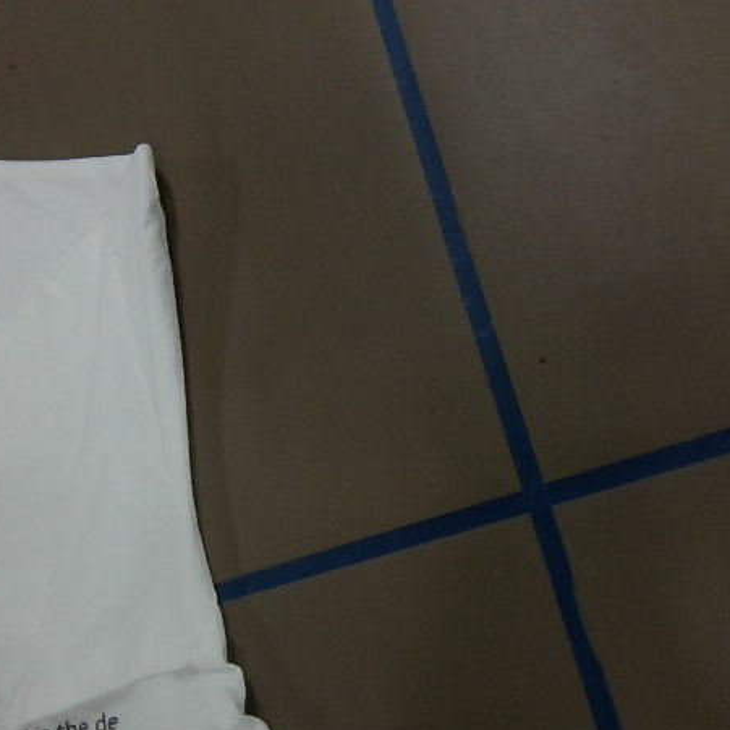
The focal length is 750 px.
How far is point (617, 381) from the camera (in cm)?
32.6
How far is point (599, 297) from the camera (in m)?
0.33
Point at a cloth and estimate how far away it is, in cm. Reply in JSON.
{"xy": [42, 575], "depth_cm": 38.7}
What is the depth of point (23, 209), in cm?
42.2
